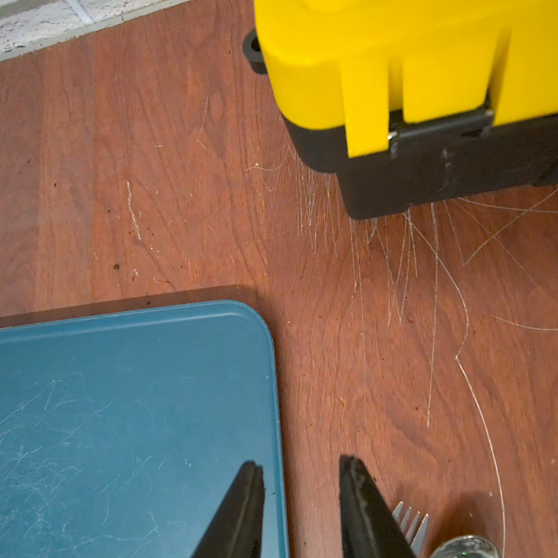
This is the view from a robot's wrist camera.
Q: Is the blue tray seen at (x=52, y=411) at a distance of less than 10 centimetres from the tips of the gripper fingers? Reply YES or NO.
A: NO
